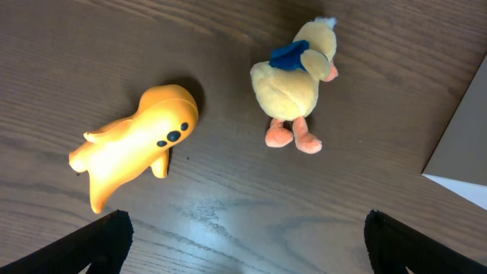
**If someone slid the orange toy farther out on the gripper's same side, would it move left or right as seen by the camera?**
left

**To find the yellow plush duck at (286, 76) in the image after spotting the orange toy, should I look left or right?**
right

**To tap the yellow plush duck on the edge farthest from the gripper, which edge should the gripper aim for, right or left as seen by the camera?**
right

